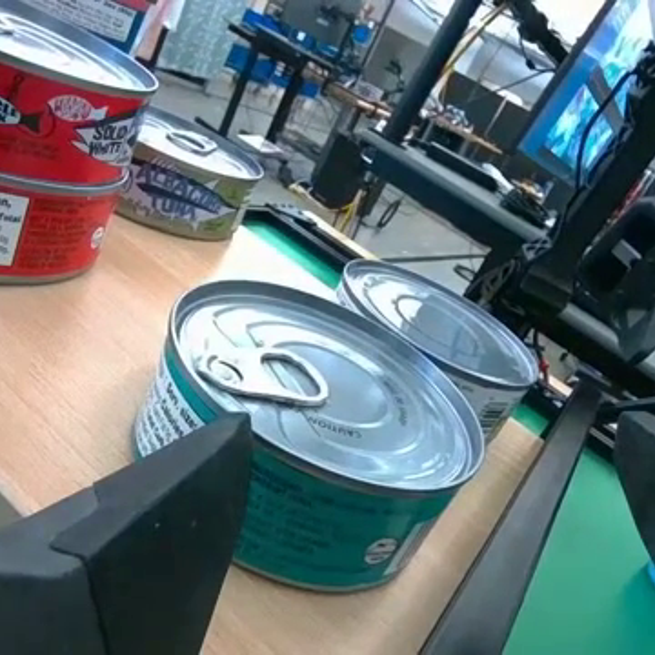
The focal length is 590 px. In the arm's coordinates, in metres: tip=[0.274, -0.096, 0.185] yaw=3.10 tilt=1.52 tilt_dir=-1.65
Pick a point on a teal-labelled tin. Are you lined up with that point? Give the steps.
Teal-labelled tin: at (306, 428)
Going straight down, the gripper lands at: (367, 528)
Offset right in the picture: about -0.018 m
Offset up in the picture: about 0.016 m
Picture right, in the arm's axes = (cos(yaw), sin(yaw)) = (cos(3.10), sin(3.10)) = (-0.999, 0.042)
Picture up, in the arm's axes = (-sin(yaw), cos(yaw)) = (-0.042, -0.999)
Move = offset right * picture right + offset up * picture up = -0.018 * (-0.999, 0.042) + 0.016 * (-0.042, -0.999) = (0.017, -0.017) m
New position = tip + move = (0.274, -0.096) + (0.017, -0.017) = (0.291, -0.113) m
Distance to move = sqrt(0.017^2 + (-0.017)^2) = 0.024 m
Lined up (within 0.02 m)? 0.024 >= 0.02, so no
